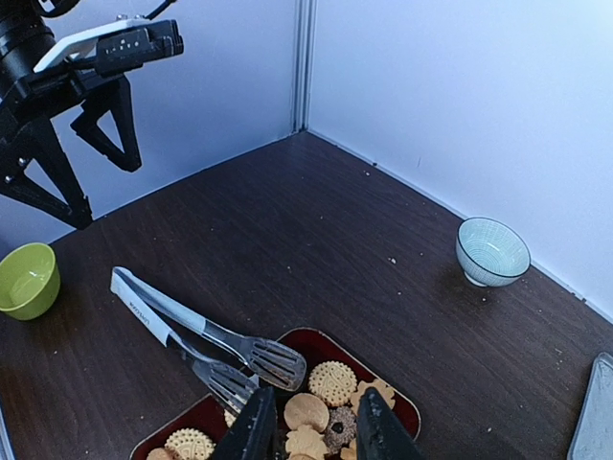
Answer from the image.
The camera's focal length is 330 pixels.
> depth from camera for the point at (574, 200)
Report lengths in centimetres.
37.8 cm
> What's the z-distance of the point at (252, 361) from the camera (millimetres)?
294 mm
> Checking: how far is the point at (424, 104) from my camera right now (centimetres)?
51.2 cm
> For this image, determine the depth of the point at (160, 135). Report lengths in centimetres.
52.4 cm
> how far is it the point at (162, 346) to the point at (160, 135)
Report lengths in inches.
14.9 in
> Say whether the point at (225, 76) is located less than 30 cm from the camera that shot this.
no
